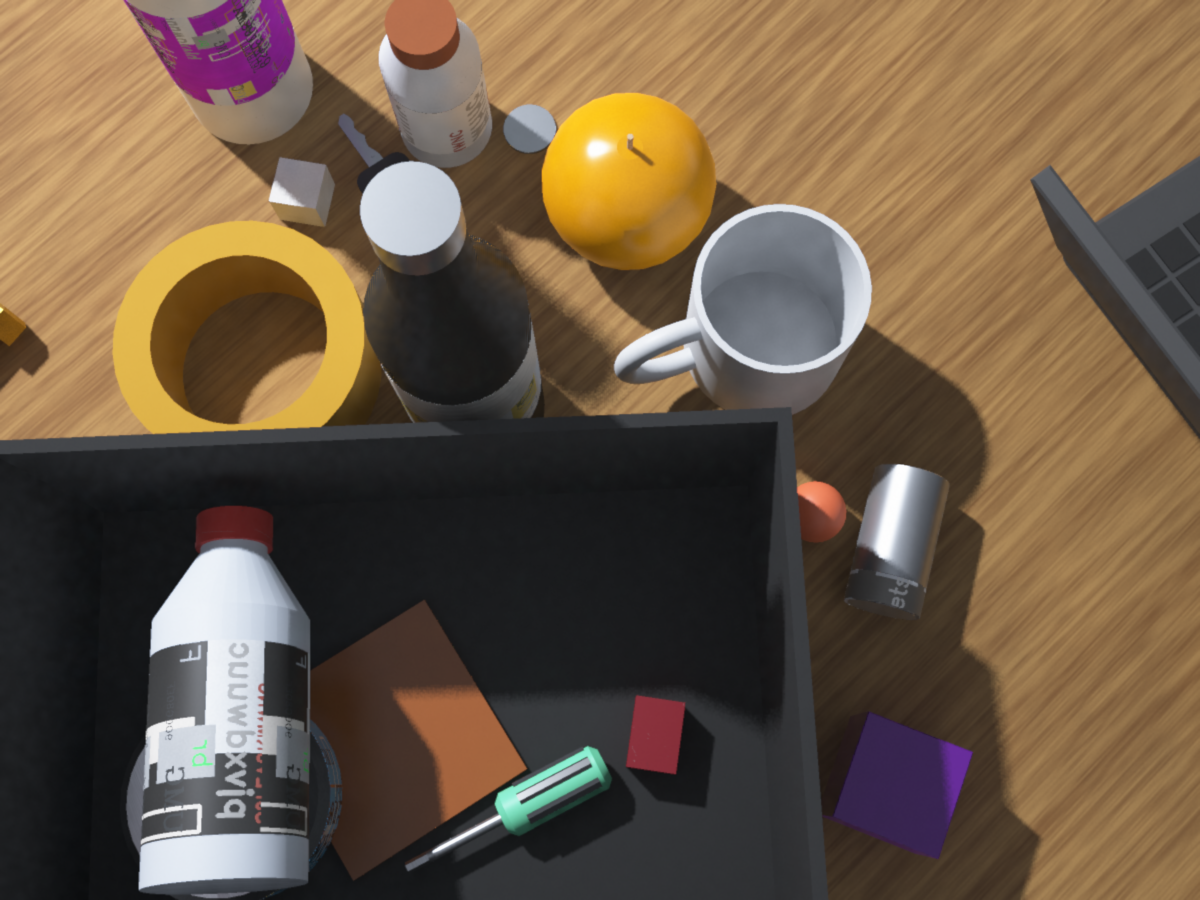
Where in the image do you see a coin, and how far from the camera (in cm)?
(529, 129), 67.5 cm

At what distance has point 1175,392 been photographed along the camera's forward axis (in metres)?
0.575

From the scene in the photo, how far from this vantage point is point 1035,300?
0.656 m

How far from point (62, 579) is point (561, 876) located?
242 millimetres

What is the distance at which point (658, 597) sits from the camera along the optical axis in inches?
24.51

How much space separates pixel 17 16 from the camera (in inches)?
27.26

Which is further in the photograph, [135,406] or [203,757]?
[135,406]

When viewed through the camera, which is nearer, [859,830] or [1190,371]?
[1190,371]

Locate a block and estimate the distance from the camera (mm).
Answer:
[655, 734], 591 mm

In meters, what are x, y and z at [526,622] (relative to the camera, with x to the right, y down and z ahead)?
(-0.032, 0.076, 0.620)

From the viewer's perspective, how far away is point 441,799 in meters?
0.599

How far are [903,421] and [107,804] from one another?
1.274ft

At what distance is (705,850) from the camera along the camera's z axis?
598mm

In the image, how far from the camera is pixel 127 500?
0.609 meters

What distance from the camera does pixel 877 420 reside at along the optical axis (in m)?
0.643

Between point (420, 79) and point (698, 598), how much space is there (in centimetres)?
25.4

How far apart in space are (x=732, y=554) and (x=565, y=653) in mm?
86

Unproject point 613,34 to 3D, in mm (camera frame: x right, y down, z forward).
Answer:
(7, -203, 688)

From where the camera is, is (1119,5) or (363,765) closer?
(363,765)
